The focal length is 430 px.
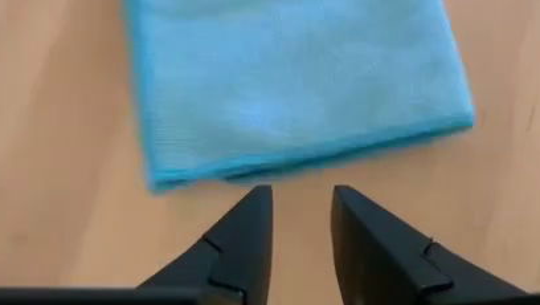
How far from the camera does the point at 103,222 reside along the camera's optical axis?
199mm

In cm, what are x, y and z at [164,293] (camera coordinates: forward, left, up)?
(3.7, 0.9, -1.2)

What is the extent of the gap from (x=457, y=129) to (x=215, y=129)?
0.359 feet

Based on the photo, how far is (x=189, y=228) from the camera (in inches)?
7.84

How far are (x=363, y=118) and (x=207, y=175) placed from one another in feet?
0.243

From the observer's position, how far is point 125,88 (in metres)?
0.208

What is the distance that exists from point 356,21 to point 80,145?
144mm

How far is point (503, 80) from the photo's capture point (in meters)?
0.212

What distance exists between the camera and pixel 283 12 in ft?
0.660

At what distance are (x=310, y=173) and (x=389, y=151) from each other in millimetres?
39

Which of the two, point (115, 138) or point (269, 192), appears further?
point (115, 138)

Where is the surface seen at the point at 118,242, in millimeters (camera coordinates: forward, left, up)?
(198, 70, -41)

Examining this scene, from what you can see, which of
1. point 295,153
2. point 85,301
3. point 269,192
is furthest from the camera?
point 295,153

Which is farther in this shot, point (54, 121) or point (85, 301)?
point (54, 121)

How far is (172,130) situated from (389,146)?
0.329 feet

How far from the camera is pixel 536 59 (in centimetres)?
21.3

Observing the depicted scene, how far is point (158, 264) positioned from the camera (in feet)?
0.645

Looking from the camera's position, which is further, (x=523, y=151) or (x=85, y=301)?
(x=523, y=151)

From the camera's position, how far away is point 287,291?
19.6 cm

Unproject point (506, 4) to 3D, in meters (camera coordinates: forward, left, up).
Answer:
(0.217, -0.121, 0.076)

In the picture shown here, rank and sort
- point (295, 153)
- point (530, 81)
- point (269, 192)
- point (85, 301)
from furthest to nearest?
point (530, 81) > point (295, 153) > point (269, 192) > point (85, 301)

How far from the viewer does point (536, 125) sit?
209 mm

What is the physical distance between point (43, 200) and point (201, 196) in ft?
0.245
